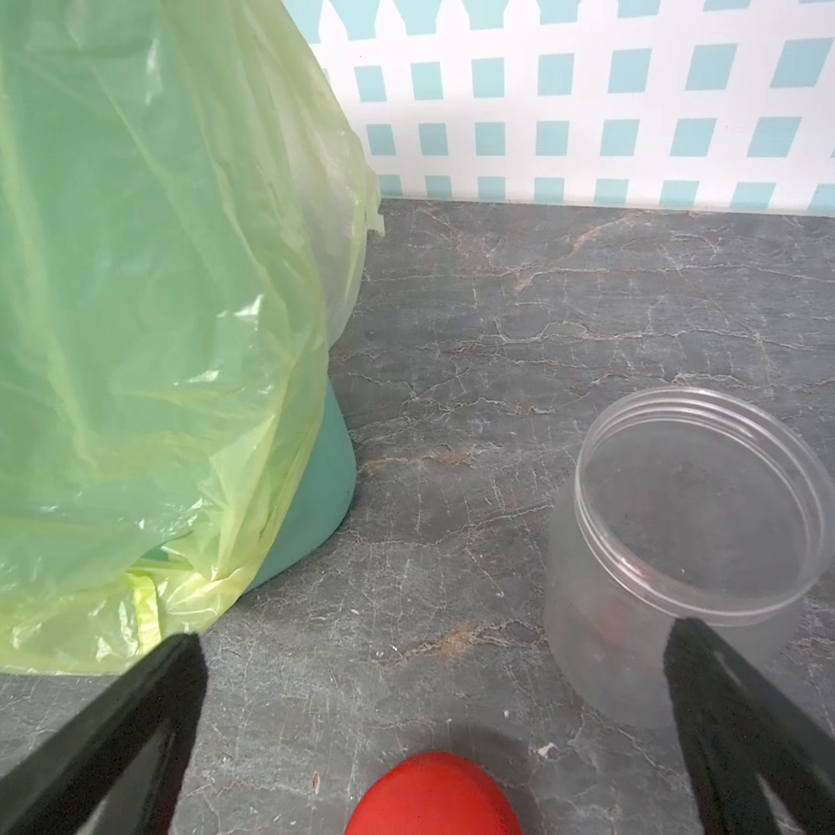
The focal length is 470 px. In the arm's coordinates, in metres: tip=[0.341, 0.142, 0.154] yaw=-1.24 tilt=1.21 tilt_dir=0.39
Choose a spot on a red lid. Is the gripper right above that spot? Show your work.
Red lid: at (437, 795)
Where the gripper would land: (473, 765)
Gap right in the picture ~ -0.013 m
Gap up in the picture ~ -0.009 m
Picture right, in the arm's axes = (cos(yaw), sin(yaw)) = (cos(-1.24), sin(-1.24)) = (0.325, -0.946)
Picture up, in the arm's axes = (-sin(yaw), cos(yaw)) = (0.946, 0.325)
Move = gap right * picture right + gap up * picture up = -0.013 * (0.325, -0.946) + (-0.009) * (0.946, 0.325) = (-0.013, 0.009) m
New position = tip + move = (0.341, 0.142) + (-0.013, 0.009) = (0.328, 0.151) m
Length of the move = sqrt((-0.013)**2 + 0.009**2) = 0.016 m
Lined up (within 0.02 m)? 0.016 < 0.02, so yes
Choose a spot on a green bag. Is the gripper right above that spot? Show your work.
Green bag: at (75, 198)
Where the gripper would land: (473, 765)
Gap right in the picture ~ -0.067 m
Gap up in the picture ~ 0.072 m
Picture right, in the arm's axes = (cos(yaw), sin(yaw)) = (cos(-1.24), sin(-1.24)) = (0.325, -0.946)
Picture up, in the arm's axes = (-sin(yaw), cos(yaw)) = (0.946, 0.325)
Move = gap right * picture right + gap up * picture up = -0.067 * (0.325, -0.946) + 0.072 * (0.946, 0.325) = (0.046, 0.087) m
New position = tip + move = (0.341, 0.142) + (0.046, 0.087) = (0.387, 0.229) m
Length of the move = sqrt(0.046**2 + 0.087**2) = 0.098 m
Lined up (within 0.02 m)? 0.098 >= 0.02, so no
